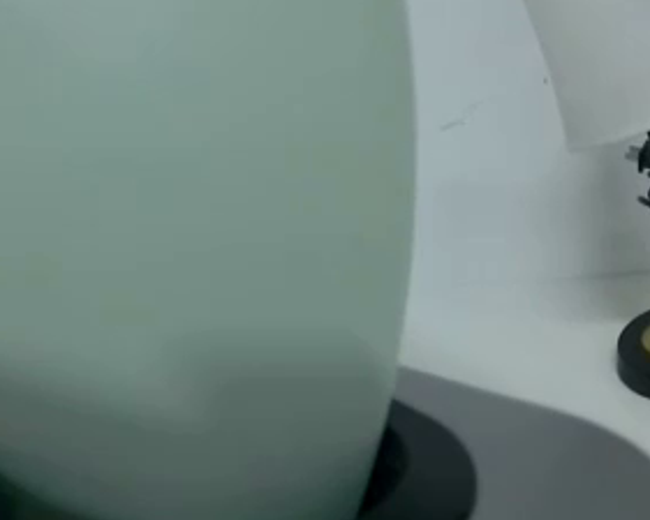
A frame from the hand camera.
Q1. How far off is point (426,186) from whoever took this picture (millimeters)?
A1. 709

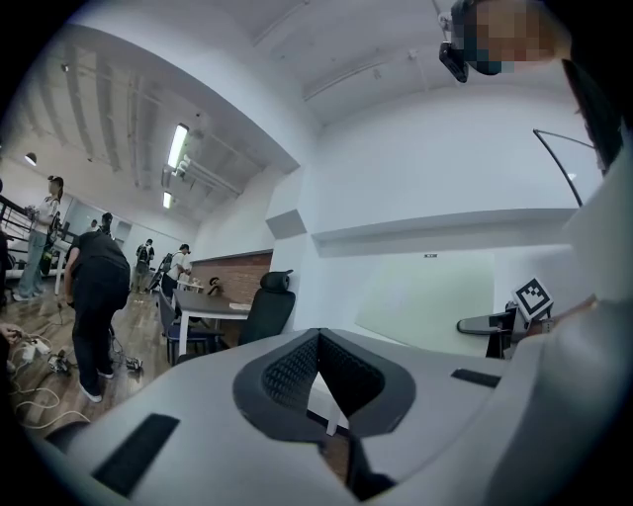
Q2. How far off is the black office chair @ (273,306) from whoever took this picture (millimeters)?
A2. 929

